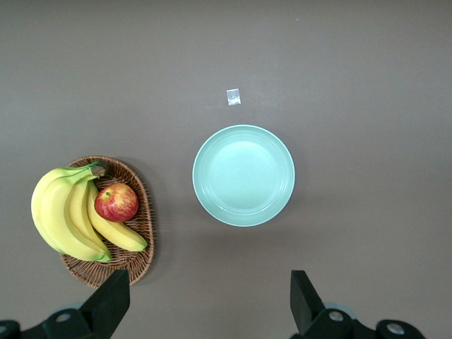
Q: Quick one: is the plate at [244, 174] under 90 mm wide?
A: Nope.
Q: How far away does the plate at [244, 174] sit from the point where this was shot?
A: ~21.5 in.
